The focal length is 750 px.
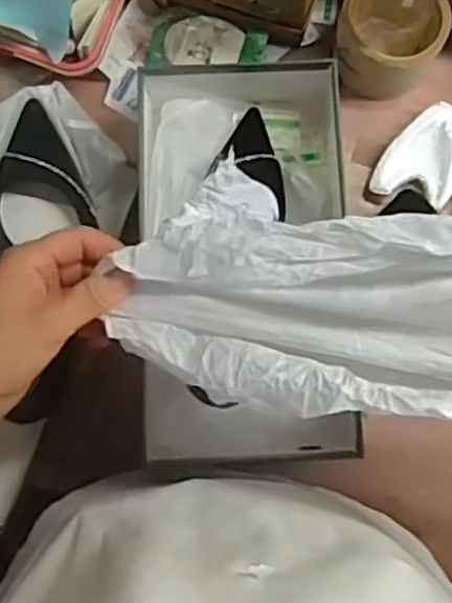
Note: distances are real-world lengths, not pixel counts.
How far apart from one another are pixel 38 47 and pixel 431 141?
341mm

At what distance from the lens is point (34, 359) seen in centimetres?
41.0

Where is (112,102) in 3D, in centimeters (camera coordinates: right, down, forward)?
(-10.1, -17.9, 64.9)

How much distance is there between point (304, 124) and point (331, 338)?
308 millimetres

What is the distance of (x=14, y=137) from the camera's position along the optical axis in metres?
0.60

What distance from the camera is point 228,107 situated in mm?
635

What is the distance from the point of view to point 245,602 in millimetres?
346

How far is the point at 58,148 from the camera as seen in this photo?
60.5cm

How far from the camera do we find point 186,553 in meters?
0.39

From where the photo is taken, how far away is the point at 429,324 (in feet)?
1.22

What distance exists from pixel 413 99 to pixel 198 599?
47.1cm

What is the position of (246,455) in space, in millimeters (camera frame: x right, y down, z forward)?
(16, 111, 585)

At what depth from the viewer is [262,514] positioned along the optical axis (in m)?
0.44

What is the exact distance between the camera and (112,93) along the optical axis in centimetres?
64.8

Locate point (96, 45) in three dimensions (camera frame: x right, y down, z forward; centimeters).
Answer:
(-10.8, -21.4, 60.0)
